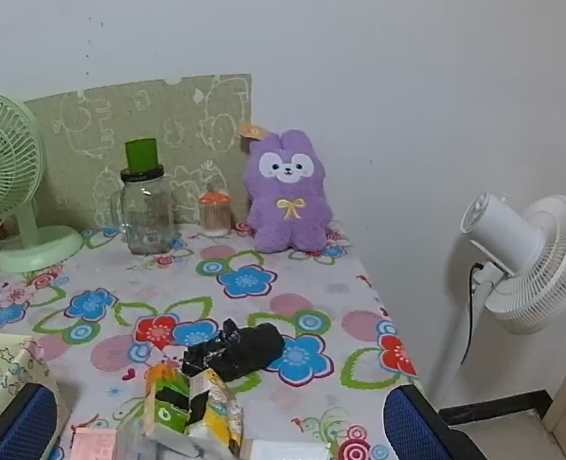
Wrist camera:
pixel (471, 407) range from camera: 109.7 cm
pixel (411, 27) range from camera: 66.5 cm
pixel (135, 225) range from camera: 61.0 cm
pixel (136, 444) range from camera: 26.1 cm
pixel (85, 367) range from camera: 37.0 cm
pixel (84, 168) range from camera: 70.4 cm
